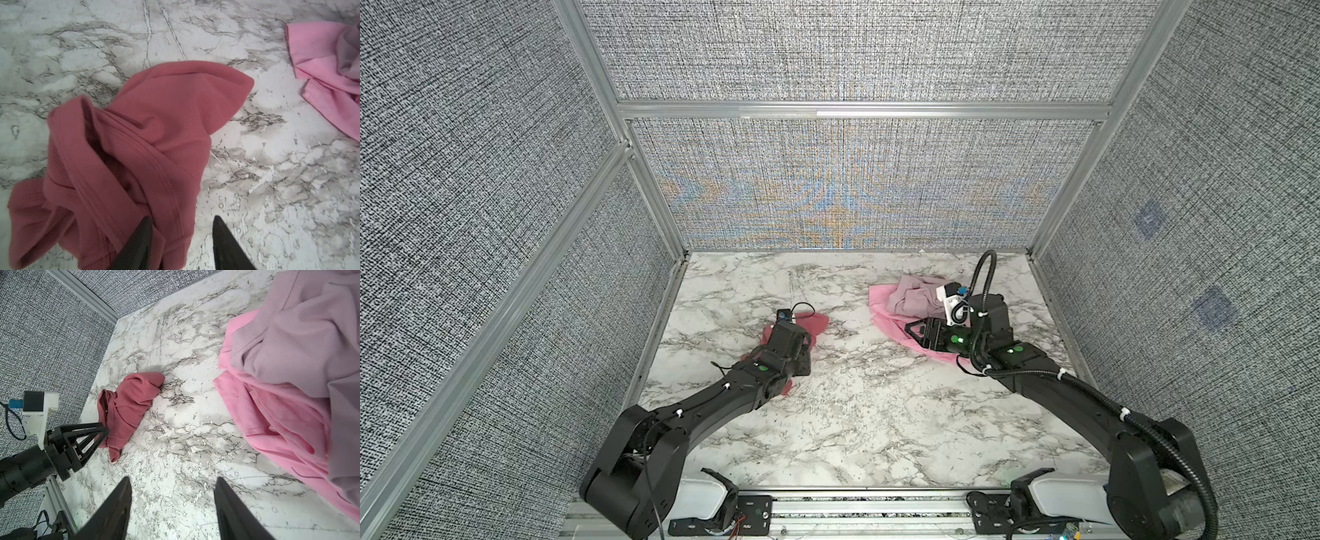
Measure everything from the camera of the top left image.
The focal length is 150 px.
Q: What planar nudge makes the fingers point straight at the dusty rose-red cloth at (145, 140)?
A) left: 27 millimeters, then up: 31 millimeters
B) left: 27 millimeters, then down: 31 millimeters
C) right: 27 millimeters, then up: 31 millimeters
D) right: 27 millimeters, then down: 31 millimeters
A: A) left: 27 millimeters, then up: 31 millimeters
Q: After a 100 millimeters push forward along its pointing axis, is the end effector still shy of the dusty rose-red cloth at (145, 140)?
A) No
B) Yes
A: A) No
